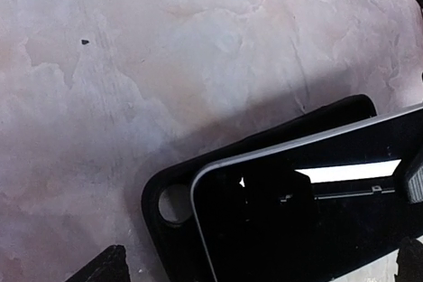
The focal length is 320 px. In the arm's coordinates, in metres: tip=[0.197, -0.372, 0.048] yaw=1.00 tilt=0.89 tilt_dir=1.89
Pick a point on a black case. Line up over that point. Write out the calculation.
Black case: at (157, 236)
Where the gripper would land: (220, 248)
Offset right in the picture: about -0.021 m
Offset up in the picture: about 0.005 m
Picture right, in the arm's axes = (cos(yaw), sin(yaw)) = (cos(1.00), sin(1.00)) = (0.540, 0.841)
Picture up, in the arm's axes = (-sin(yaw), cos(yaw)) = (-0.841, 0.540)
Move = offset right * picture right + offset up * picture up = -0.021 * (0.540, 0.841) + 0.005 * (-0.841, 0.540) = (-0.016, -0.015) m
Target = tip + move = (0.197, -0.372) + (-0.016, -0.015) = (0.181, -0.387) m
Distance to move = sqrt((-0.016)^2 + (-0.015)^2) = 0.022 m
Lined up already (within 0.02 m)? 0.022 >= 0.02, so no
